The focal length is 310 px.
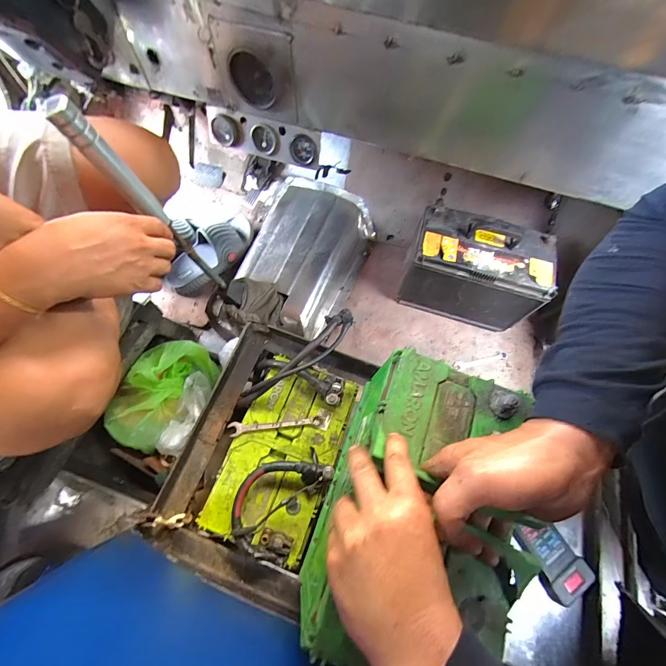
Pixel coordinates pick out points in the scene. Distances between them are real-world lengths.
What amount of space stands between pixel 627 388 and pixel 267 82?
619mm

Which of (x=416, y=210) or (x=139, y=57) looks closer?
(x=139, y=57)

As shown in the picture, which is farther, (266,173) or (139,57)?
(266,173)

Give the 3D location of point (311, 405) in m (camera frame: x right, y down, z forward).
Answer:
(-0.038, 0.127, 0.554)

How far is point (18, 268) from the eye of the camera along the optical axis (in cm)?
28.5

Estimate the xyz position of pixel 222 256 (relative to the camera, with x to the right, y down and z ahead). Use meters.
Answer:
(-0.281, -0.193, 0.800)

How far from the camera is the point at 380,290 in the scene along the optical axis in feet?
2.824

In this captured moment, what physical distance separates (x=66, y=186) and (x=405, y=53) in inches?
19.47

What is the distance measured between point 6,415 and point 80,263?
0.157 meters

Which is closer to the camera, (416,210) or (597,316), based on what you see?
(597,316)

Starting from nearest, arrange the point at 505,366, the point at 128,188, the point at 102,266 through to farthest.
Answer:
1. the point at 102,266
2. the point at 128,188
3. the point at 505,366

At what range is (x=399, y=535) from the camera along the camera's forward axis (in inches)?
8.55

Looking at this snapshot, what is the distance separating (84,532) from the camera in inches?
22.27

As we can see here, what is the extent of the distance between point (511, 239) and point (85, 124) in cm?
74.1

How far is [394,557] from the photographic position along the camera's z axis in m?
0.211

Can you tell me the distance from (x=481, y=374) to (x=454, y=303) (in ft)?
0.630

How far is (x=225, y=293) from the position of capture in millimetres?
670

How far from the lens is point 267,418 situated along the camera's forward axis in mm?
535

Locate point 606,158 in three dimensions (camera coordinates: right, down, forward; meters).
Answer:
(0.418, -0.266, 0.481)

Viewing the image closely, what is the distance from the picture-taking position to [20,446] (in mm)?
313

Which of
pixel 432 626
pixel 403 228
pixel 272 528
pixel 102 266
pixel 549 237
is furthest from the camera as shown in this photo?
pixel 403 228

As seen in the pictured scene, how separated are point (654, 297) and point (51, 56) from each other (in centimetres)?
78.3

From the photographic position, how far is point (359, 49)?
425mm
